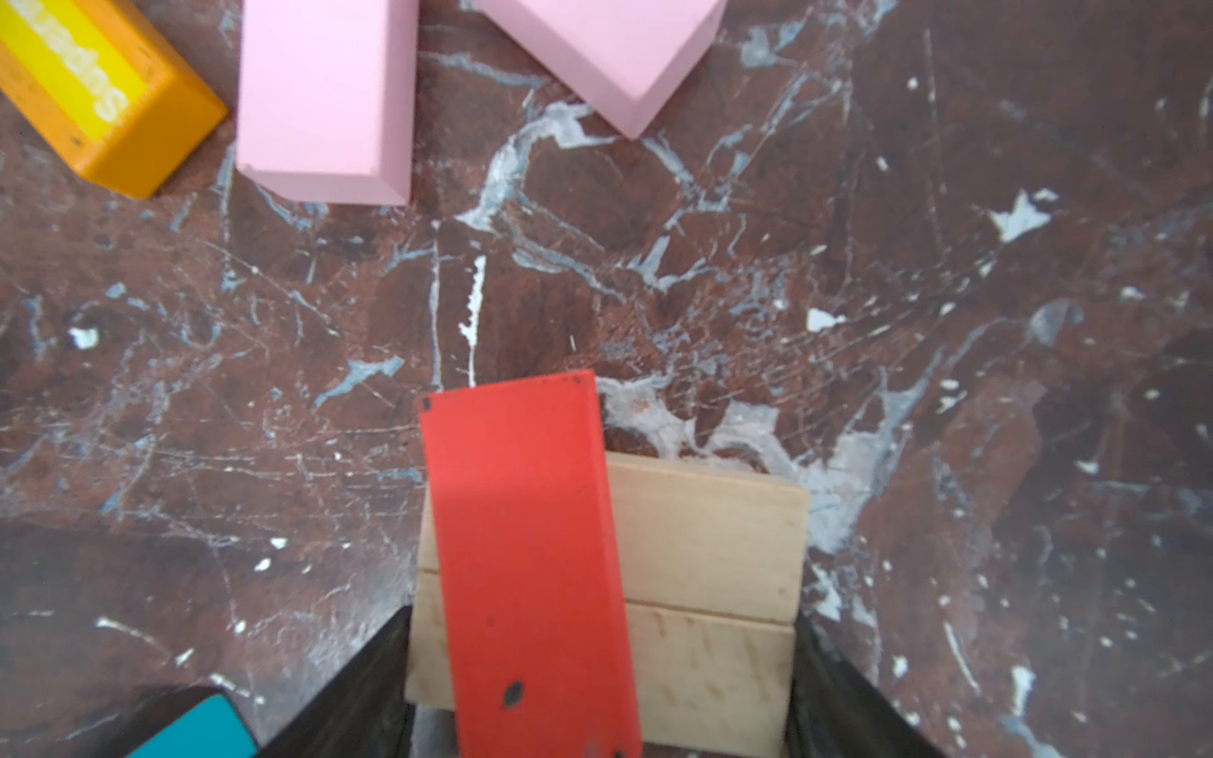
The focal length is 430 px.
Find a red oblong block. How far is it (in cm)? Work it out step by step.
Pixel: (515, 459)
Edge pixels: (441, 585), (617, 563)
Size in the image = √((617 - 441)² + (585 - 563)²) = 177 px
Physical size ≈ 2.9 cm
Distance = focal length · physical size / size in the image = 430 · 2.9 / 177 = 7.0 cm
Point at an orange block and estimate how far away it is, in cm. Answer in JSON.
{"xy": [95, 77], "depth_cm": 8.6}
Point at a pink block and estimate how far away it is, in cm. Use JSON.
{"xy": [326, 54], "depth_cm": 8.5}
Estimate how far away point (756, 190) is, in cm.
9.9
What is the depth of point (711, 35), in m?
0.095
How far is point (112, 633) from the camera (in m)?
0.101
